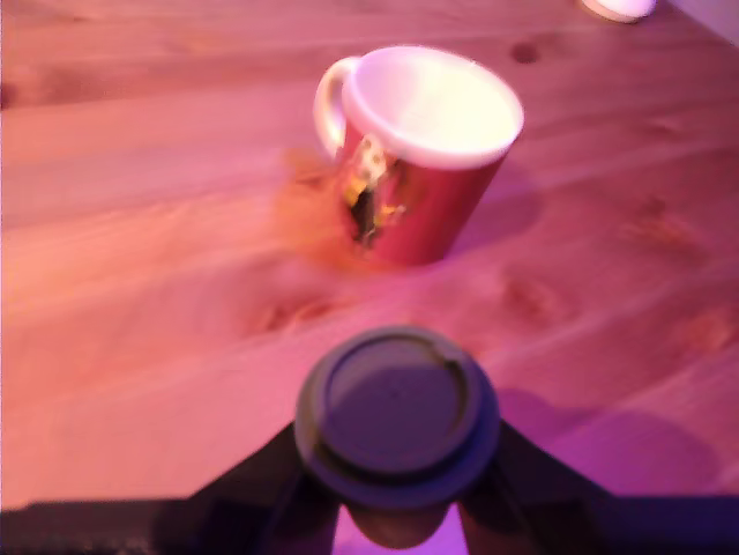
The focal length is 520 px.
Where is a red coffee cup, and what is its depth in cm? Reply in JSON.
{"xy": [422, 150], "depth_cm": 21.4}
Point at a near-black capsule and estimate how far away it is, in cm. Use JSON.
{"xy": [396, 414], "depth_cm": 8.5}
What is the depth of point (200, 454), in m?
0.201
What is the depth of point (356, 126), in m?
0.227
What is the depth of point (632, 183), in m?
0.375
